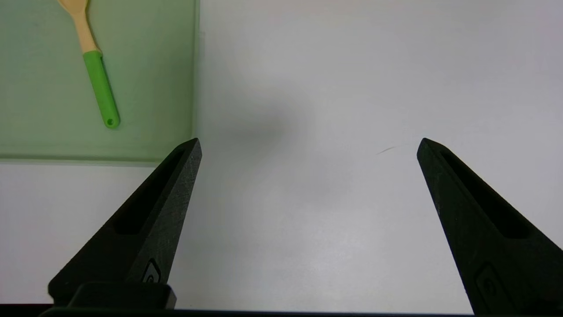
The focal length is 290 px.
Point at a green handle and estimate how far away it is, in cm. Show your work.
Pixel: (93, 56)
Endpoints: (91, 51), (112, 128)
Size in pixels = √((112 - 91)² + (128 - 51)²) = 80 px
Actual size ≈ 7.8 cm
Distance from the camera = focal length · actual size / size in pixels = 290 · 7.8 / 80 = 28.3 cm
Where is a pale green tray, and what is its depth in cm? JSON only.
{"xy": [53, 129], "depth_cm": 28.8}
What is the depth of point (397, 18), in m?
0.31
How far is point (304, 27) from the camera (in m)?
0.30
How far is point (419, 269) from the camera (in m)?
0.30
